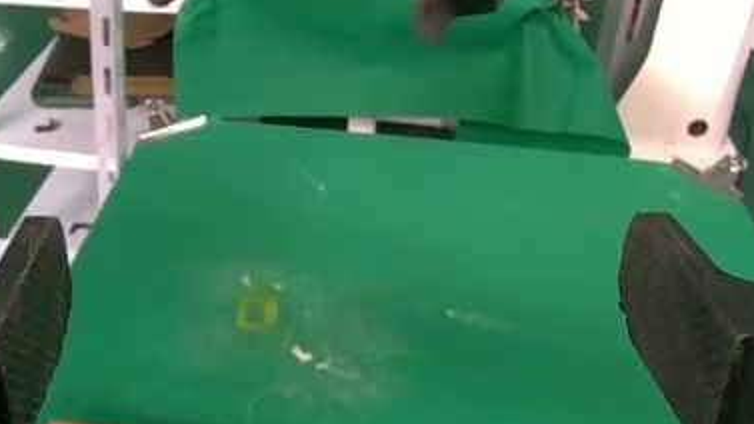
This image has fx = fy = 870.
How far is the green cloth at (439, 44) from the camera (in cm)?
132.7
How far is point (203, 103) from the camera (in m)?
1.433
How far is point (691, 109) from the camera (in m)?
1.880
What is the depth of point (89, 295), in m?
0.681
